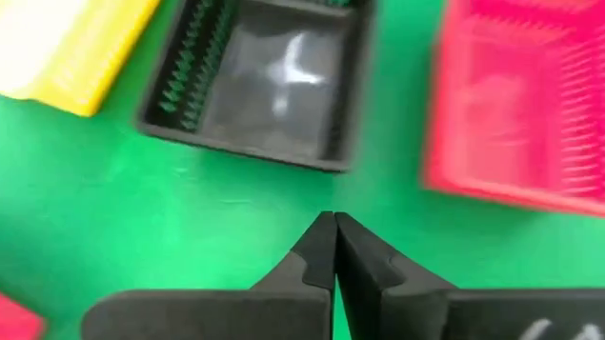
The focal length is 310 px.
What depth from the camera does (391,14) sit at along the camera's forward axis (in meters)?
0.232

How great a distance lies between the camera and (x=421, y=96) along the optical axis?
0.706 ft

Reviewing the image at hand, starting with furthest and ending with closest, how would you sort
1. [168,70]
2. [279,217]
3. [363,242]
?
1. [279,217]
2. [168,70]
3. [363,242]

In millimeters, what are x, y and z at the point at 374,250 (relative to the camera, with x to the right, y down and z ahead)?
(17, 19, 73)

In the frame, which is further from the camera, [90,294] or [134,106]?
[134,106]

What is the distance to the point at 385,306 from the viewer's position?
52mm

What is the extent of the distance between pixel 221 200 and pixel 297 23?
13.9 centimetres

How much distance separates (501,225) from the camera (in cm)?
19.3

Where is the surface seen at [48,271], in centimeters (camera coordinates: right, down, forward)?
(-15.0, 6.0, 18.1)

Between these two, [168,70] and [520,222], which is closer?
[168,70]

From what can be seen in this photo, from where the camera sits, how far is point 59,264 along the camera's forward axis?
0.597 feet

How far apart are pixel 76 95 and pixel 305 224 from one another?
0.551 feet

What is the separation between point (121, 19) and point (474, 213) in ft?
0.875

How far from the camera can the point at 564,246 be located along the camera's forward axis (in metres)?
0.190

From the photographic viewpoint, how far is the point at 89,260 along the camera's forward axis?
0.600 ft

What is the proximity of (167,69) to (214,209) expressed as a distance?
0.086m

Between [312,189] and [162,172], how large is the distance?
98 millimetres

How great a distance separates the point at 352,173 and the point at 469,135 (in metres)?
0.082

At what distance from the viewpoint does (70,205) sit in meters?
0.192

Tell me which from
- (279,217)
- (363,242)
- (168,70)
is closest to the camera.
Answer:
(363,242)

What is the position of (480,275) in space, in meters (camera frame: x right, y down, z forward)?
(0.108, 0.064, 0.184)

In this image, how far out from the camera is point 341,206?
0.194m
